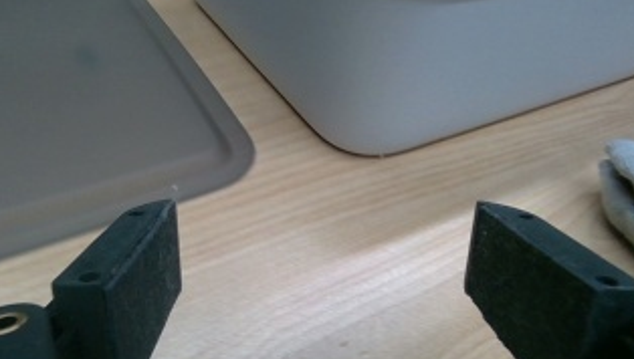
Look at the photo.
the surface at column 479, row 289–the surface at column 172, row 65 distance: 206 mm
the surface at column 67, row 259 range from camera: 145 mm
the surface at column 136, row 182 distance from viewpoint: 176 mm
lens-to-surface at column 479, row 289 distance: 97 mm
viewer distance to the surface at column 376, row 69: 171 mm
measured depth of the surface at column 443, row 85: 188 mm
